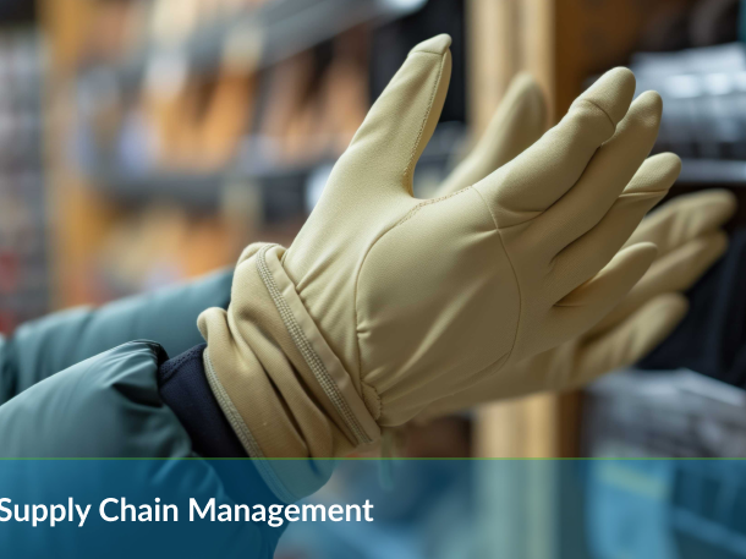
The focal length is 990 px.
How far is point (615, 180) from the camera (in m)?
0.457
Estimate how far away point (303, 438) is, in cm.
45.1
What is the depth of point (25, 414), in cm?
42.7
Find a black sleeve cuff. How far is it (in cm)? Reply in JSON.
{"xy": [197, 405], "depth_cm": 44.2}
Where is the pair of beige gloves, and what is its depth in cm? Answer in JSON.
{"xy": [455, 270], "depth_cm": 43.6}
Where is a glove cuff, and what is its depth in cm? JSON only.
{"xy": [281, 377], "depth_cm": 44.2}
